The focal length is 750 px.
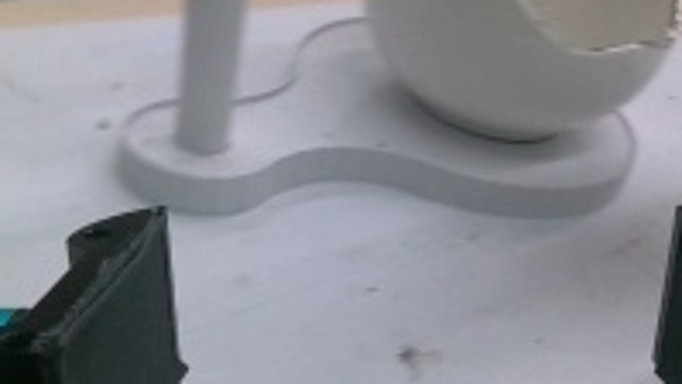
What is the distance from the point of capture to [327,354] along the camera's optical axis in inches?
8.58

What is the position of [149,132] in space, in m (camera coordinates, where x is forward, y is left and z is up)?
(0.274, 0.070, 0.021)

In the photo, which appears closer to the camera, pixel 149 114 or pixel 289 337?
pixel 289 337

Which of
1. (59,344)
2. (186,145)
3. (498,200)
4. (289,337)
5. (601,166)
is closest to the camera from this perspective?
(59,344)

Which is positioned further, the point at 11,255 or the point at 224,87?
the point at 224,87

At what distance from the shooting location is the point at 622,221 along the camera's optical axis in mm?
320

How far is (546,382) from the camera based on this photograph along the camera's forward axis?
0.227 meters

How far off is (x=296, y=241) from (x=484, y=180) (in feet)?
0.275

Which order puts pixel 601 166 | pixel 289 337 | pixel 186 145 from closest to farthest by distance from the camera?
1. pixel 289 337
2. pixel 186 145
3. pixel 601 166

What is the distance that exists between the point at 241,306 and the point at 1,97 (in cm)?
14.4

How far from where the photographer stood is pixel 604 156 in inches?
13.35

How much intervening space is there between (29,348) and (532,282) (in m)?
0.223

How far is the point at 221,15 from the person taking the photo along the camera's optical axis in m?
0.245

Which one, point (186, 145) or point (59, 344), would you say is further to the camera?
point (186, 145)

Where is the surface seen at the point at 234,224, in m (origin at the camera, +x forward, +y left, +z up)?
(0.261, 0.037, -0.012)

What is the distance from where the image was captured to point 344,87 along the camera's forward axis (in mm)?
340

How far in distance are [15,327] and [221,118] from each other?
19.8 centimetres

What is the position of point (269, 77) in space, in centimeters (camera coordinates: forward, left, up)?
(33.4, 3.2, 5.0)

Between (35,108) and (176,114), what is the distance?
68 mm

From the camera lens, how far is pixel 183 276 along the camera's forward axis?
23.4cm

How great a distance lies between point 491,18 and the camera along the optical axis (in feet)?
0.901

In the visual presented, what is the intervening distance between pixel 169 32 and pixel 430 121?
144 millimetres

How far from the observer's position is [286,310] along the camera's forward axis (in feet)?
0.756
